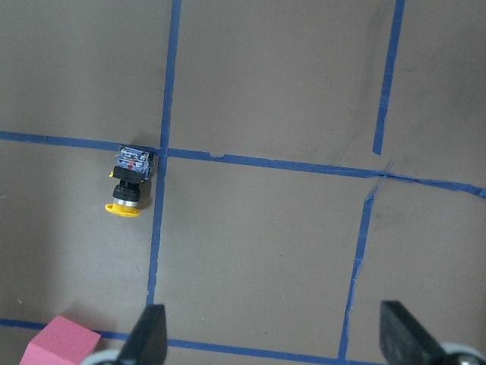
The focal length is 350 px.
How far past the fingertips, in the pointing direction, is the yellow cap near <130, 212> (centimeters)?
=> 23.3 cm
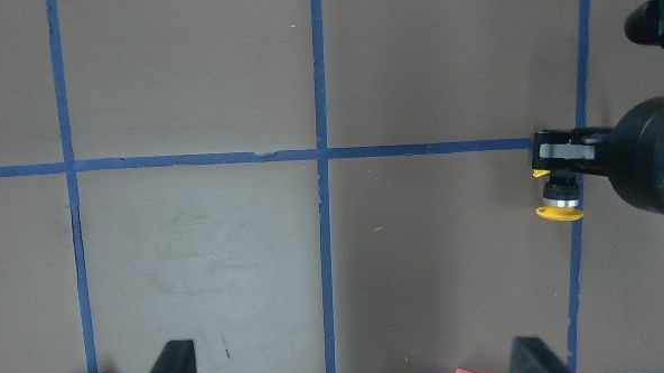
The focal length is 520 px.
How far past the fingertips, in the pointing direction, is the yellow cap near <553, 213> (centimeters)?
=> 30.8 cm
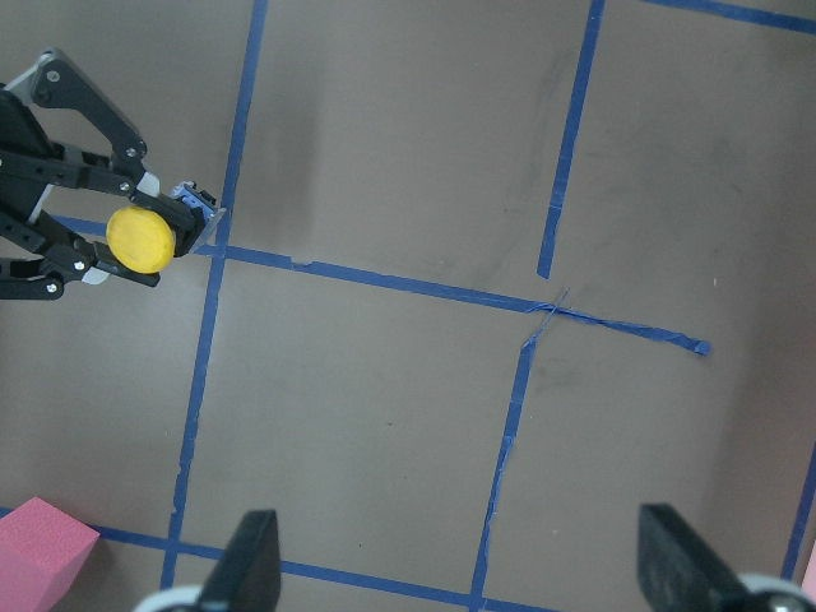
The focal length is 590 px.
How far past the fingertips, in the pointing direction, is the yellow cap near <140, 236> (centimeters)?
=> 17.4 cm
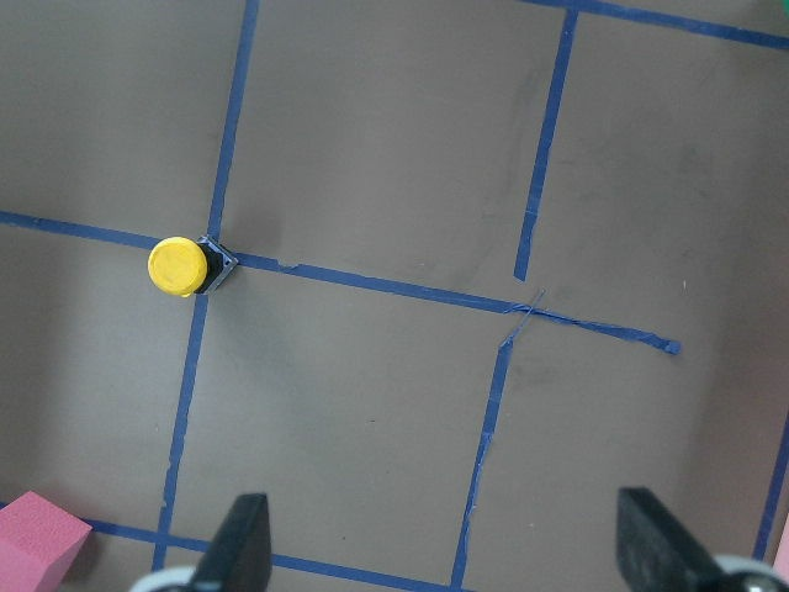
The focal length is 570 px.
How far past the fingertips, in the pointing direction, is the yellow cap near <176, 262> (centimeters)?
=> 22.0 cm
